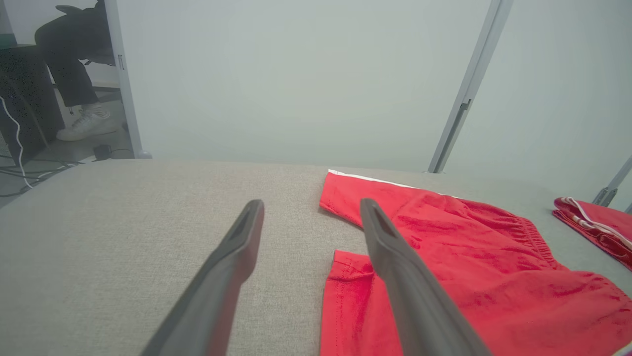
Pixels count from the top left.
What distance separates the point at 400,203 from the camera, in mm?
354 millimeters
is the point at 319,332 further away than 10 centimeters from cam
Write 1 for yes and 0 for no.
1
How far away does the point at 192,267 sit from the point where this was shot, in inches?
9.3 inches
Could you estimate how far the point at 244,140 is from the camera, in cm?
69.3 centimeters
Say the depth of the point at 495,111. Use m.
0.769 meters
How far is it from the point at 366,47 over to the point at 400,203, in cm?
45.4 centimeters
